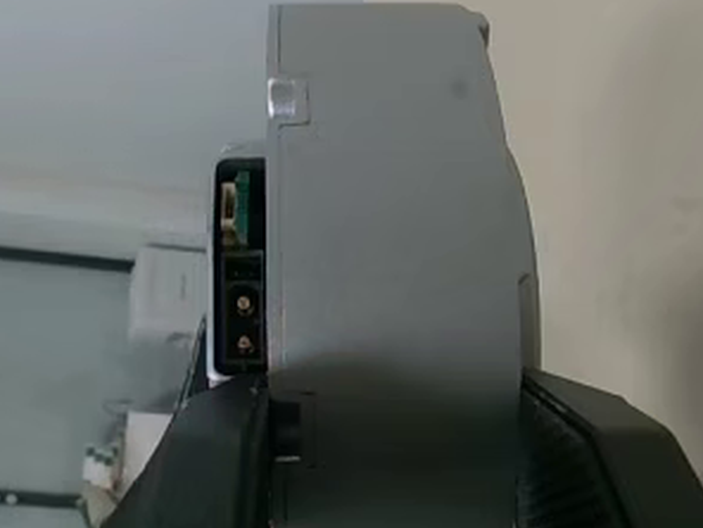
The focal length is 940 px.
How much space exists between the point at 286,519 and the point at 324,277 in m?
0.024

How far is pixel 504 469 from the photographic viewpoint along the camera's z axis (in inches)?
3.62

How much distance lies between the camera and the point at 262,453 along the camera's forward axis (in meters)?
0.077

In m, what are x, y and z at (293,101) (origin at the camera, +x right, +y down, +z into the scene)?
(-0.006, -0.018, 0.102)

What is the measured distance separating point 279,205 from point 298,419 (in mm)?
22

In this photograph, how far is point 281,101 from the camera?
0.334 ft

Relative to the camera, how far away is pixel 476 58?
0.107m

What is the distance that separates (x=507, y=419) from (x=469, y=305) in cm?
1.2

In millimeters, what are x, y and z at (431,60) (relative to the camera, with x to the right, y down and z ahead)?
(9, -23, 106)

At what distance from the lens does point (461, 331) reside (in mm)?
91

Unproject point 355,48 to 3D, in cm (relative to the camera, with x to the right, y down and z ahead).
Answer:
(0.0, -2.4, 10.8)

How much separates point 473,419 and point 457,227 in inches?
0.75

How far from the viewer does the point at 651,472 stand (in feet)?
0.244

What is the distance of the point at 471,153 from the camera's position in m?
0.099

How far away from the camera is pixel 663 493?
72 mm

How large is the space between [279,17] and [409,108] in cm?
2.1

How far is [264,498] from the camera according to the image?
0.077m
